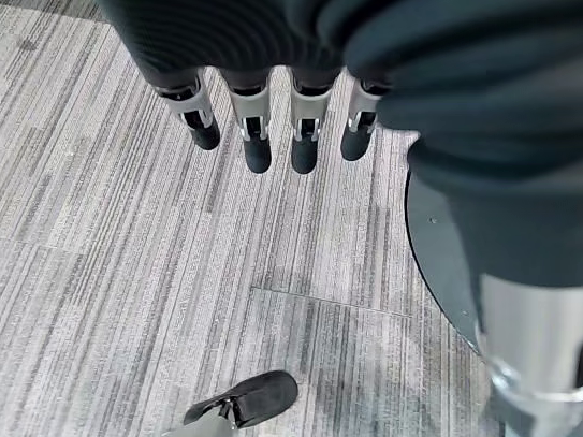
camera depth of point (108, 27): 700 millimetres.
deeper of point (139, 166) and point (270, 368): Point (139, 166).
real distance point (16, 217) to point (270, 368): 474 millimetres.
point (382, 431) depth: 510 millimetres.
sensor-to-point (292, 286) distance: 567 millimetres.
lens-to-point (26, 228) distance: 533 millimetres.
